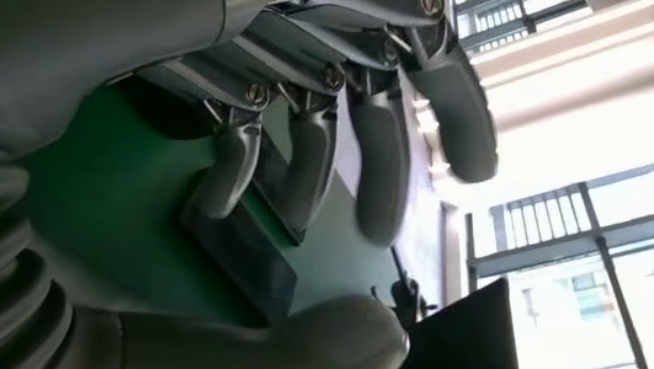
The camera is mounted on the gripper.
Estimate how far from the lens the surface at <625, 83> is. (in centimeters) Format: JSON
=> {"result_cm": 279.9}
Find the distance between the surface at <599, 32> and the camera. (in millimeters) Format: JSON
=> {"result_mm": 2912}
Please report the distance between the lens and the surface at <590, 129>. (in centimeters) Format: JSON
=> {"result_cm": 288.2}
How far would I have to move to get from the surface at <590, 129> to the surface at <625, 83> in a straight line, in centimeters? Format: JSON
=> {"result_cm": 32.8}
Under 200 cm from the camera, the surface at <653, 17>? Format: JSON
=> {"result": false}
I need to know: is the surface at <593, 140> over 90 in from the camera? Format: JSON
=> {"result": true}
